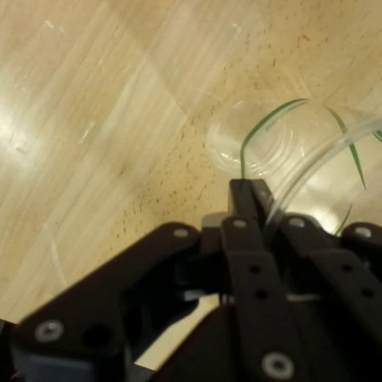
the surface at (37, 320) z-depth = 8.4 cm.
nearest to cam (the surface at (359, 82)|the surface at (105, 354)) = The surface at (105, 354).
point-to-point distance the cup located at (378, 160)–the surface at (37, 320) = 23.7 cm.
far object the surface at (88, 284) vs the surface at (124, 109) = The surface at (124, 109).
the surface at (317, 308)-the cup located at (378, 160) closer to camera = The surface at (317, 308).
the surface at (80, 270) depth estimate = 29.8 cm.
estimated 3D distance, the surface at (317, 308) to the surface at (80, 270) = 23.8 cm.
